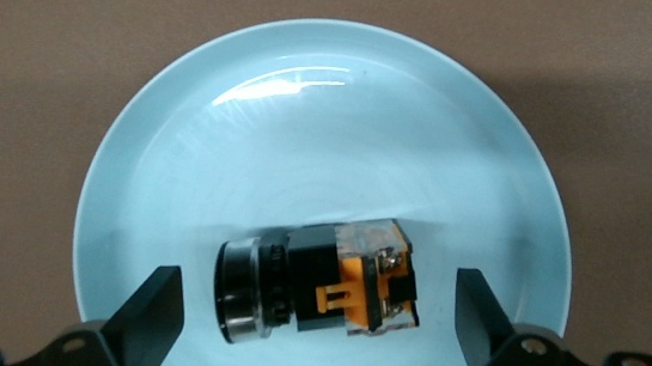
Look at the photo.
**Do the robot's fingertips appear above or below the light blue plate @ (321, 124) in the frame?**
In the frame, the robot's fingertips are below the light blue plate @ (321, 124).

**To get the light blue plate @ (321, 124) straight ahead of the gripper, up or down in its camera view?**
Nudge it up.

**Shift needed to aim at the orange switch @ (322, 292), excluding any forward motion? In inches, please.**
Roughly 0.1 inches right and 0.3 inches up.

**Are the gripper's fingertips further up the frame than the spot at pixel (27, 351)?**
Yes.

